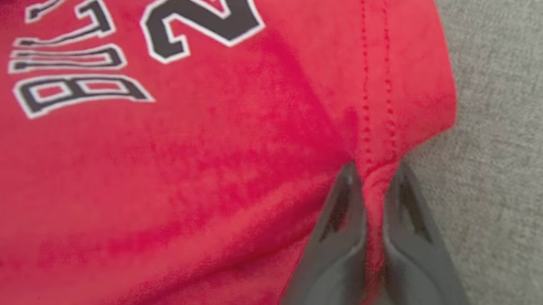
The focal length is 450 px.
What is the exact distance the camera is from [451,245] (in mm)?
81

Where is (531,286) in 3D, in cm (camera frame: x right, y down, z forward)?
(4.7, 2.5, 7.4)

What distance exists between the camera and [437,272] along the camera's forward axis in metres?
0.065

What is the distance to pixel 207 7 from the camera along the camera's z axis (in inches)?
4.56

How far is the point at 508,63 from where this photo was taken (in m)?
0.094

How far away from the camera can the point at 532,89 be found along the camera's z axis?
0.090m

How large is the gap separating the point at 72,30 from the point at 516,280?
0.387ft

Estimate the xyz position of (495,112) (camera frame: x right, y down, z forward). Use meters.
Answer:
(0.048, -0.008, 0.090)

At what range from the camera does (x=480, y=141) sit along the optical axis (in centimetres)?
8.8

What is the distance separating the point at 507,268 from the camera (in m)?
0.077

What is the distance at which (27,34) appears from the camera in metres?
0.127
